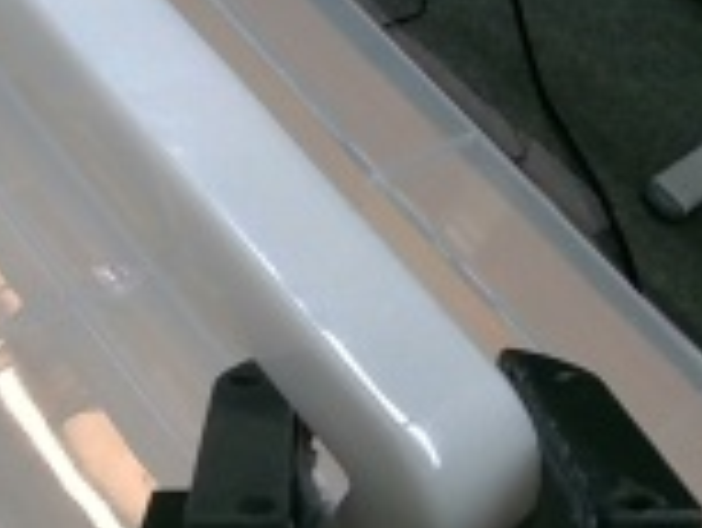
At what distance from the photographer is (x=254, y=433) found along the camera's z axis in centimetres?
8.8

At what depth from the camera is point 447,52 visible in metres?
1.488

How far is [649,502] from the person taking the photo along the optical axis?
3.01 inches

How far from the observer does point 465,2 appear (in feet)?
5.135

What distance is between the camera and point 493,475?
8.7 cm

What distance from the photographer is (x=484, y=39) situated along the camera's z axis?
5.010 feet
